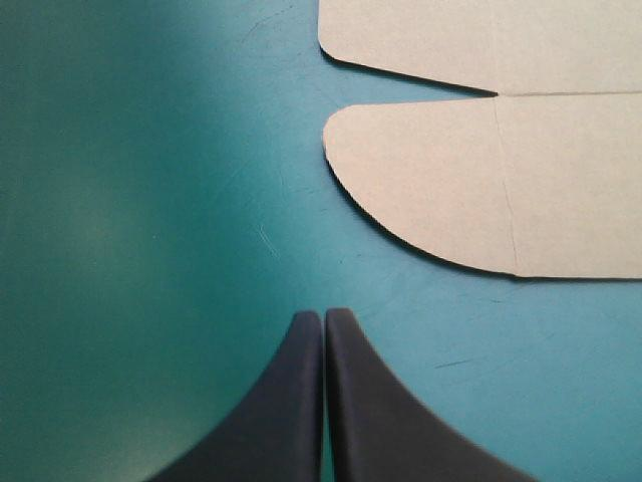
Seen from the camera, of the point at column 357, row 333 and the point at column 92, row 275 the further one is the point at column 92, row 275.
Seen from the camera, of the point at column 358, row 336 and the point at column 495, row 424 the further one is the point at column 495, row 424.
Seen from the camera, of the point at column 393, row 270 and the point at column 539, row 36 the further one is the point at column 539, row 36.
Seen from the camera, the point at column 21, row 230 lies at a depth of 26 cm.
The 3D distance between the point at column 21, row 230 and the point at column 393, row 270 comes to 19 cm.
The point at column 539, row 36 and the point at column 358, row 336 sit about 25 cm from each other.
